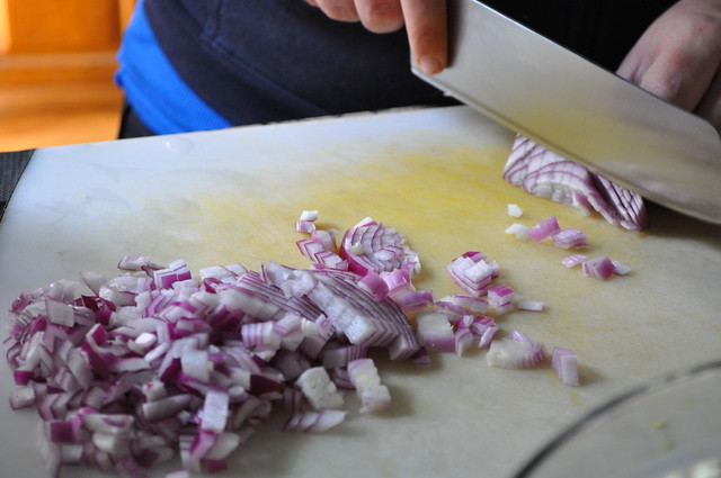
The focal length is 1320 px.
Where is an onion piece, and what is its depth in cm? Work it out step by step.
Location: (571, 185)
Opposite edges: (509, 155), (647, 218)
Size in pixels = √((647 - 509)² + (218 - 155)²) = 152 px
Physical size ≈ 6.0 cm
Depth = focal length · physical size / size in pixels = 1320 · 6.0 / 152 = 52.1 cm
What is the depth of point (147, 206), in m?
0.503
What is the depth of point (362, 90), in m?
0.598
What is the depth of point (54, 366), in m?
0.410
